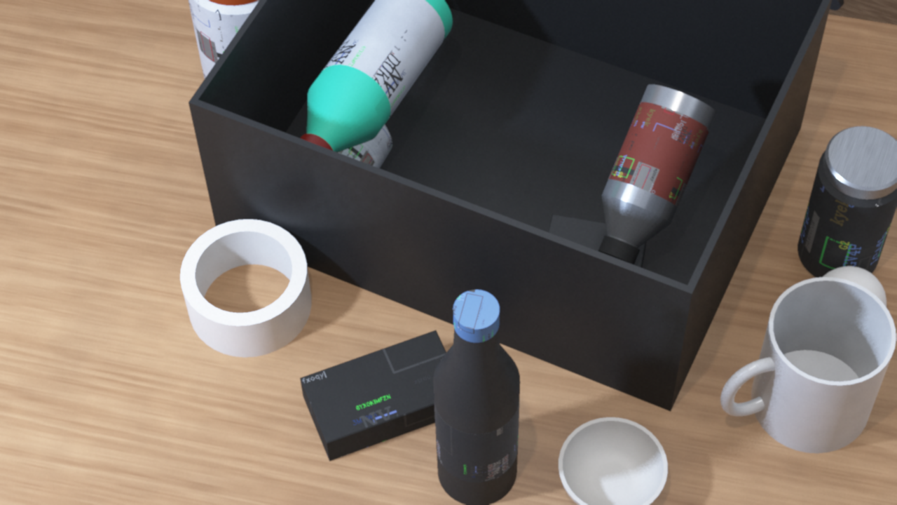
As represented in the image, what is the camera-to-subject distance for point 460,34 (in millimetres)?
1595

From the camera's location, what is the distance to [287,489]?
135.8 centimetres

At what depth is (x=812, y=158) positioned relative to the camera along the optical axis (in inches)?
59.78

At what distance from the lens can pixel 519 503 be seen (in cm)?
134.9

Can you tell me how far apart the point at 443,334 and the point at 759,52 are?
347mm

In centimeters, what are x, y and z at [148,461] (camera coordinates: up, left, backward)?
(-15.8, 22.8, -137.3)

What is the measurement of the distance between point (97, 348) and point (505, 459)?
1.150ft

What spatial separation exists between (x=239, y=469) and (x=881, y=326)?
0.490 meters

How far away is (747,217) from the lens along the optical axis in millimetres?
1398

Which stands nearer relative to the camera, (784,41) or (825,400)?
(825,400)

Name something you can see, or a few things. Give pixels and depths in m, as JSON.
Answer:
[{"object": "jar", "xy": [851, 202], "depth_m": 1.353}]

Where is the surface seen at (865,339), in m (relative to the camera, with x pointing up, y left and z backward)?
(-0.066, -0.313, -1.361)

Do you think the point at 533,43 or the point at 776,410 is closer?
the point at 776,410

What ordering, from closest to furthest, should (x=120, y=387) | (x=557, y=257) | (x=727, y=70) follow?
(x=557, y=257) < (x=120, y=387) < (x=727, y=70)

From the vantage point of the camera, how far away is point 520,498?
135.1 cm

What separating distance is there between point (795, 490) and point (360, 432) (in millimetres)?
328

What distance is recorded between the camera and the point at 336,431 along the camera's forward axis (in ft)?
4.427

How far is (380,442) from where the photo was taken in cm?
137.8
